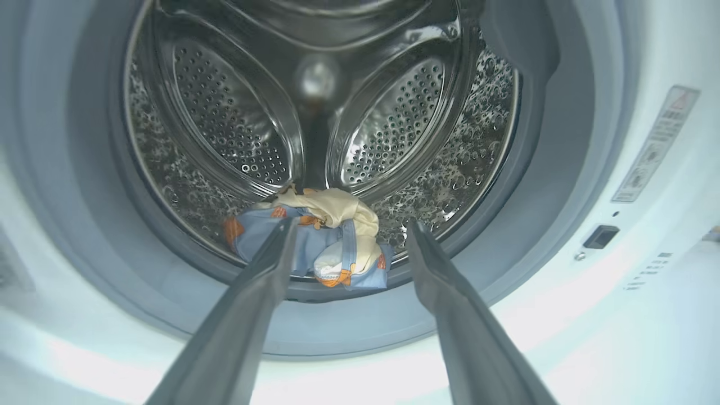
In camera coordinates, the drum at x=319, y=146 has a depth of 0.544 metres.
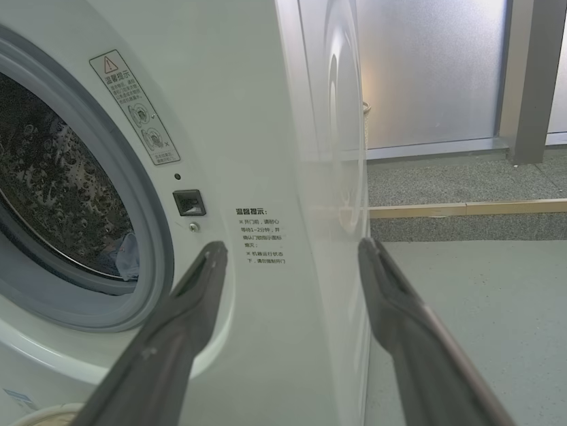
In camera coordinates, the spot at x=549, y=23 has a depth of 0.819 metres.
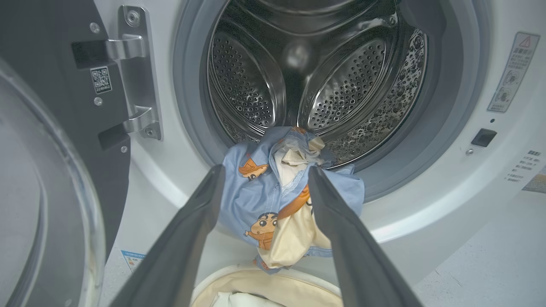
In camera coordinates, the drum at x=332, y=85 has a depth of 0.599 metres.
